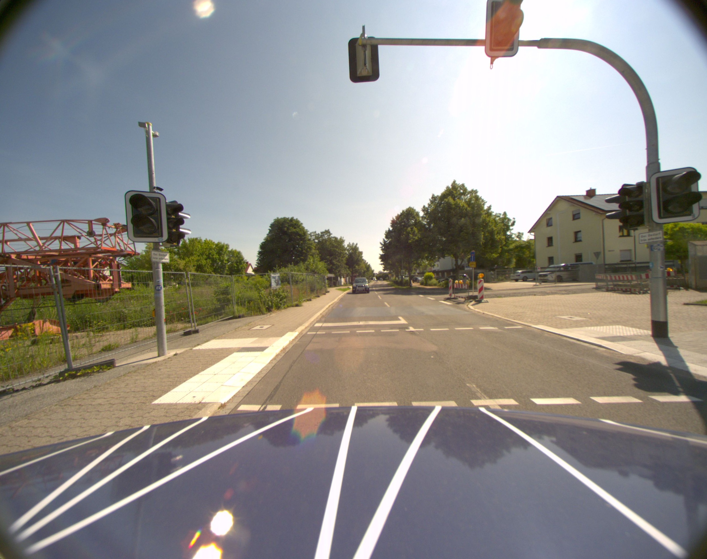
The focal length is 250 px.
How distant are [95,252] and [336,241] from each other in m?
56.3

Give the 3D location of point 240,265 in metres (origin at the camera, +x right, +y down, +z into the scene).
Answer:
(-29.14, -4.22, 63.54)

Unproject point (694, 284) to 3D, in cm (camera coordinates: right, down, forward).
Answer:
(1722, 10, 1260)

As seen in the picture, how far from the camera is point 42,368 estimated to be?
5.45 meters

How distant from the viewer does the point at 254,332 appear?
7990 millimetres

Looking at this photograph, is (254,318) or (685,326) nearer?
(685,326)

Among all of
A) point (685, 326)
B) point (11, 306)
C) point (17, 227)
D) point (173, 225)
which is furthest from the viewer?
point (11, 306)

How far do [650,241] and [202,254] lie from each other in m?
65.7

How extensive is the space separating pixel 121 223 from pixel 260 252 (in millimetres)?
59481

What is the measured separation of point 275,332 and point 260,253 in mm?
56273

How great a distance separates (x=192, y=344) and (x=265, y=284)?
13422 mm

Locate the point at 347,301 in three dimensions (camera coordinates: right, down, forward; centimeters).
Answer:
(-54, 141, 1830)

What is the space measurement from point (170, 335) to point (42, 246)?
4303 mm

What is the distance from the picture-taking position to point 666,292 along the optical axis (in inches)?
525

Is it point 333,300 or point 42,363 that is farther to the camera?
point 333,300

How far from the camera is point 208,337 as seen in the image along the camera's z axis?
7880mm

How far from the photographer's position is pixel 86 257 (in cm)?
806

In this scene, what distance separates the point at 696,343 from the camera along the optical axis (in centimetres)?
507

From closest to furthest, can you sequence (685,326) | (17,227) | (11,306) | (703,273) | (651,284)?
(685,326), (17,227), (11,306), (703,273), (651,284)

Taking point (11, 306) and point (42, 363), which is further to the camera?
point (11, 306)

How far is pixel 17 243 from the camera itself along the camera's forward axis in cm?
847

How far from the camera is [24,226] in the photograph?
302 inches

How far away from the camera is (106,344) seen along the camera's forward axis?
27.9 ft
